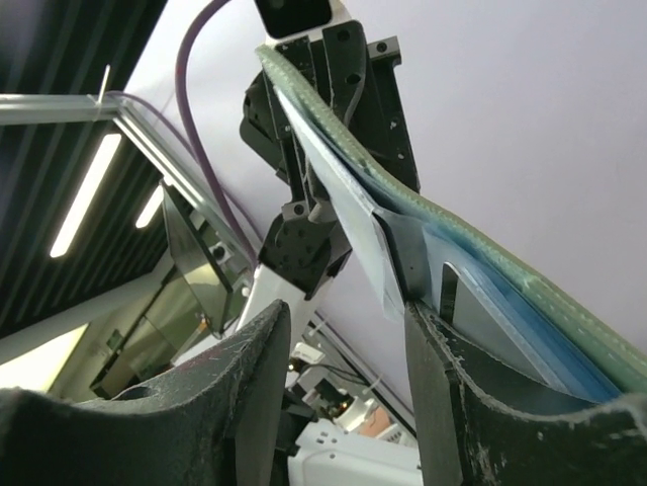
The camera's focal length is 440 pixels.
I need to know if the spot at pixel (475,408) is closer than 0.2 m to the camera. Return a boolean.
true
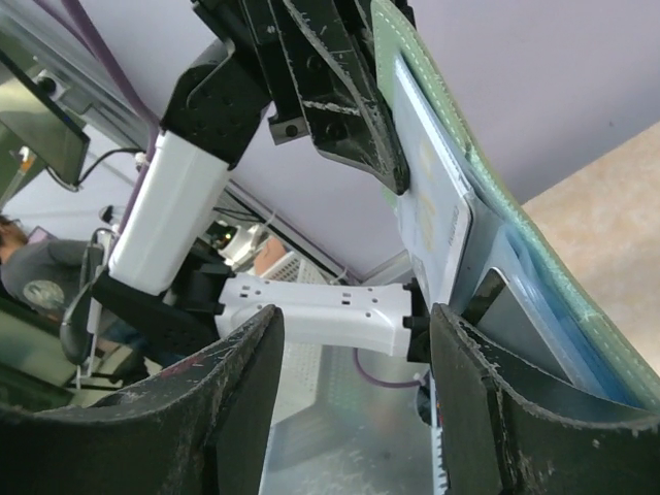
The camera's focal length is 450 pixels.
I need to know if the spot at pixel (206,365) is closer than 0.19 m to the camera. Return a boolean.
true
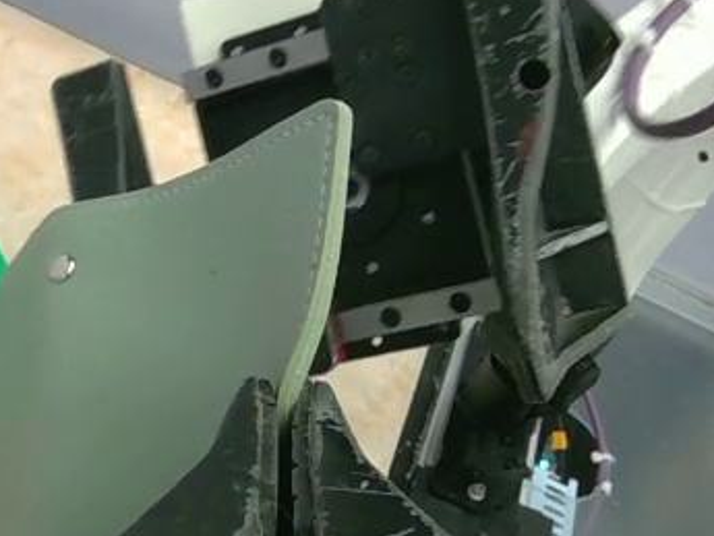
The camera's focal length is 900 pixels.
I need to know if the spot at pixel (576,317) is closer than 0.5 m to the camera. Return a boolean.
true
